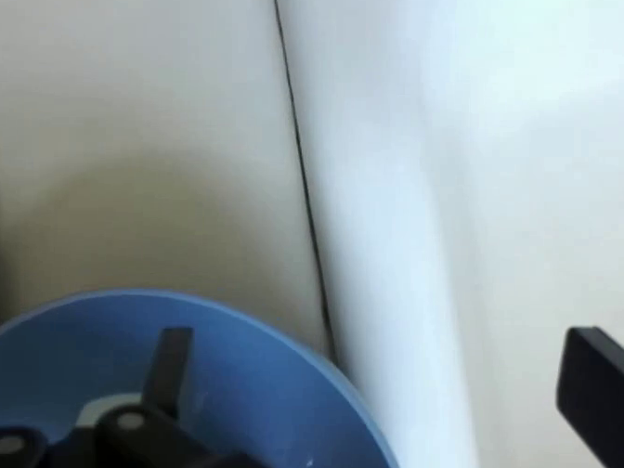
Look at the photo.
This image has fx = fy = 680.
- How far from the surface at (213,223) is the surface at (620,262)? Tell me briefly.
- That's roughly 10.7 inches.
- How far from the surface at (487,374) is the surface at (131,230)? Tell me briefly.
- That's roughly 9.9 inches.
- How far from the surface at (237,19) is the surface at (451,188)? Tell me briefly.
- That's roughly 7.9 inches.
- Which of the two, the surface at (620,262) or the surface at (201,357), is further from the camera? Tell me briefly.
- The surface at (620,262) is more distant.
